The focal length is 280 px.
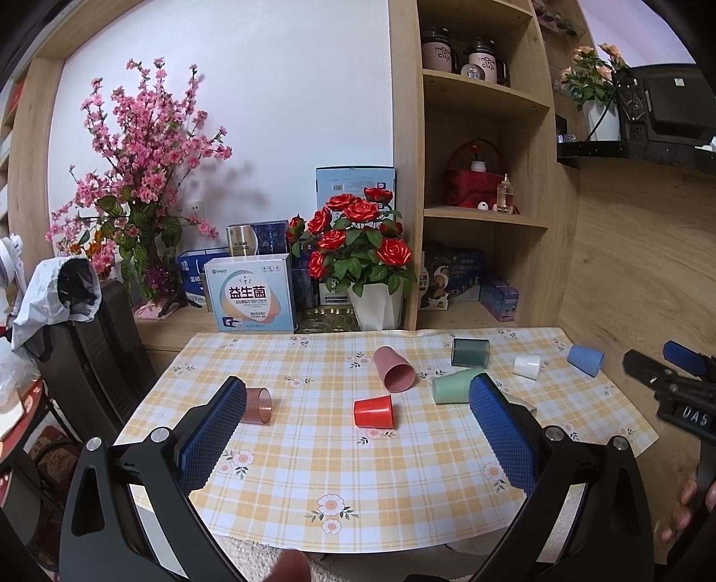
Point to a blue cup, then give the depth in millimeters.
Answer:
[586, 359], 535 millimeters

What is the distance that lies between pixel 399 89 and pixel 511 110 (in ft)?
1.24

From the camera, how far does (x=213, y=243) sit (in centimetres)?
103.0

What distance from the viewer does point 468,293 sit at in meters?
1.04

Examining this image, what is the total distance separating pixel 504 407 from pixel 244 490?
1.395 feet

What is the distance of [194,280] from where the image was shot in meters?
0.99

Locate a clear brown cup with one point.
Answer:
(257, 405)

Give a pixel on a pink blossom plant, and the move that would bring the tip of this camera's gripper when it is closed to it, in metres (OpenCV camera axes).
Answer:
(143, 179), offset (-0.639, -0.389, 0.457)

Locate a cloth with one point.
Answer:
[46,293]

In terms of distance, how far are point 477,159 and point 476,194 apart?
0.15 m

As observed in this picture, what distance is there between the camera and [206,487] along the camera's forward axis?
31.7 cm

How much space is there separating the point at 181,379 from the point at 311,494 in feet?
1.45

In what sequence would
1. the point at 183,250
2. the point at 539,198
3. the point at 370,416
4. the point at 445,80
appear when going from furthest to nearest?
the point at 183,250 → the point at 539,198 → the point at 445,80 → the point at 370,416

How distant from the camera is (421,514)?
298mm

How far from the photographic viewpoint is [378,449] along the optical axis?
42.2 cm

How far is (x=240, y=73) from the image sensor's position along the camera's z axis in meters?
0.75

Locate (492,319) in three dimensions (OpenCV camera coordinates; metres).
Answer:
(0.494, 0.080, 0.910)

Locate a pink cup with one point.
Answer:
(394, 370)

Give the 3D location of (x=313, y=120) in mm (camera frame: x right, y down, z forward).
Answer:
(-157, -654, 861)

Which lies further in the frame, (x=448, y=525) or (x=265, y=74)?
(x=265, y=74)

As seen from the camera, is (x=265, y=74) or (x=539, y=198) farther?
(x=265, y=74)

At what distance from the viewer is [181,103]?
76.7 cm

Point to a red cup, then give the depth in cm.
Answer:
[374, 411], 44.5 cm
